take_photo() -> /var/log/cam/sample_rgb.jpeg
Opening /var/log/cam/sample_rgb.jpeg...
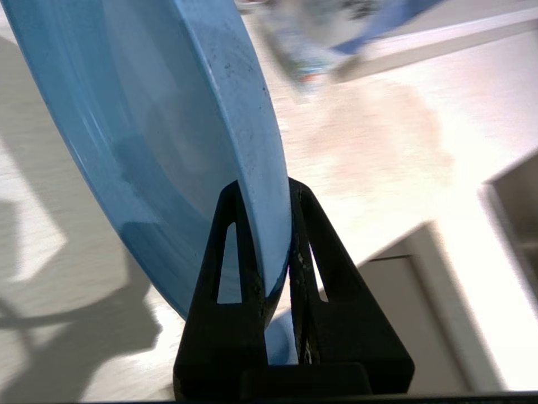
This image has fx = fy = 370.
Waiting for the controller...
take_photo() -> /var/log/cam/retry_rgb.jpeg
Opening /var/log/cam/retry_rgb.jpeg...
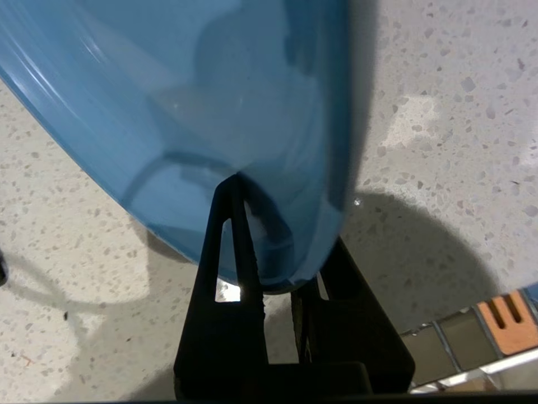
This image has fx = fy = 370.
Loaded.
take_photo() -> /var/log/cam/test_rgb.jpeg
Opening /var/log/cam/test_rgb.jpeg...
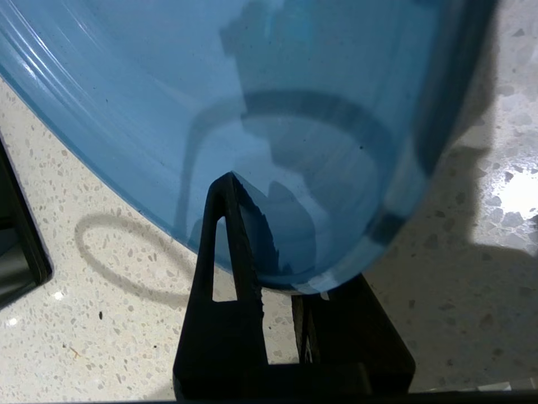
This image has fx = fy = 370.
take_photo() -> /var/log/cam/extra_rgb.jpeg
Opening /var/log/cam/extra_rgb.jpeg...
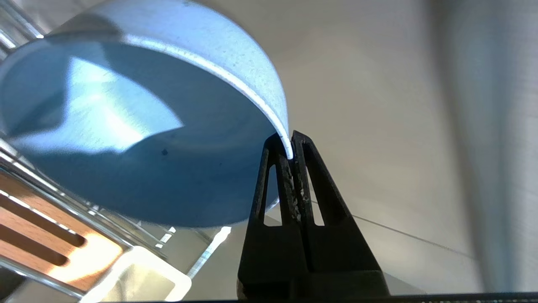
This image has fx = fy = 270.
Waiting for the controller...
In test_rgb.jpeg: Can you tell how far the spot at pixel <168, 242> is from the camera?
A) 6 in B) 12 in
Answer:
A)
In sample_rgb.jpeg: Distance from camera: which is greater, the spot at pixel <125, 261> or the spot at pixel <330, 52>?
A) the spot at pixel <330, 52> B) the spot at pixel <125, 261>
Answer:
A)
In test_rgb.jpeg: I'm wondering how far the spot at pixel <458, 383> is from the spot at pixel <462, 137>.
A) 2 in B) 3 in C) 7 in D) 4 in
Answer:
B)
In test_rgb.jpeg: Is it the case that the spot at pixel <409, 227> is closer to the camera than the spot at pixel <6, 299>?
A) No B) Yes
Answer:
B)
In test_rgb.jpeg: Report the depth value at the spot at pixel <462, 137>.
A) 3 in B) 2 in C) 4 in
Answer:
C)
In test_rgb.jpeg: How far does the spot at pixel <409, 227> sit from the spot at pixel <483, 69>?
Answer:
2 in
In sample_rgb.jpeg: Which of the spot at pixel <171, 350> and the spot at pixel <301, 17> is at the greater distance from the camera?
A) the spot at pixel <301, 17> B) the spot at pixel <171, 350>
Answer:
A)
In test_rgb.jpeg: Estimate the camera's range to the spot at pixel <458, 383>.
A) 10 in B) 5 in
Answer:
B)
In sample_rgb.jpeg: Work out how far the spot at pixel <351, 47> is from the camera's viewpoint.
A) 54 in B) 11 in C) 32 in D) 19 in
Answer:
B)
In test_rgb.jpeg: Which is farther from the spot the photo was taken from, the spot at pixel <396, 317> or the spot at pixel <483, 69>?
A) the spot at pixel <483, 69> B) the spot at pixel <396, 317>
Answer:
B)
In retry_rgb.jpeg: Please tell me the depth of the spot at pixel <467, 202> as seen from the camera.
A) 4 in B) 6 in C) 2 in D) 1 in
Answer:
B)
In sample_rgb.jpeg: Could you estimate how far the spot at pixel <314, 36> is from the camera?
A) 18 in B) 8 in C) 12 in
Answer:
C)
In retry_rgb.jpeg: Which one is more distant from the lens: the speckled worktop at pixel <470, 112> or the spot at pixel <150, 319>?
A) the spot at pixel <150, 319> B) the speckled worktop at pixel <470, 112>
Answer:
A)
